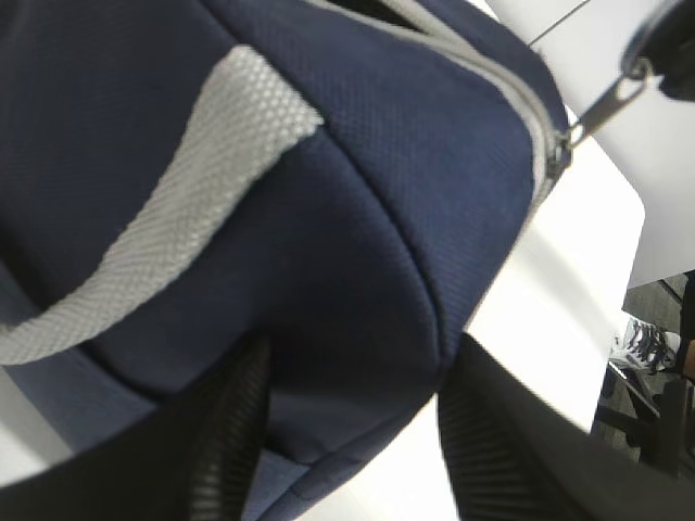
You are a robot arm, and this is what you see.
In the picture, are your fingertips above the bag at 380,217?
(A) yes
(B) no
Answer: (B)
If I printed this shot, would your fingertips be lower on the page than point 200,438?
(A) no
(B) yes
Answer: (A)
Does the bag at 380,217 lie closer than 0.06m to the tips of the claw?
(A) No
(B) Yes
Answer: (B)
